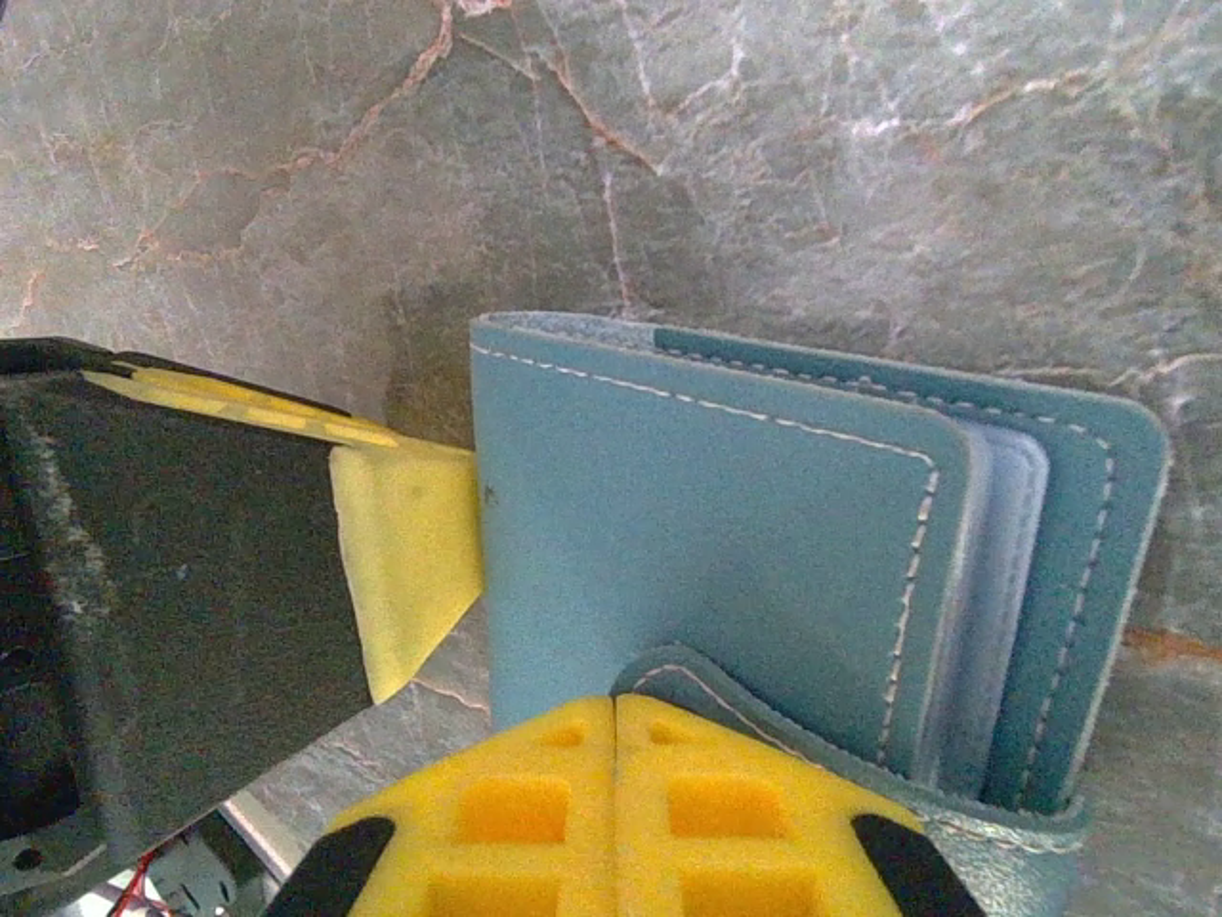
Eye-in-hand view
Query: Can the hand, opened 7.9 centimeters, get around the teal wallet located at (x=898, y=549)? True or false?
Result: True.
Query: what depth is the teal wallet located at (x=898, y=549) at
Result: Estimated at 6.9 centimeters.
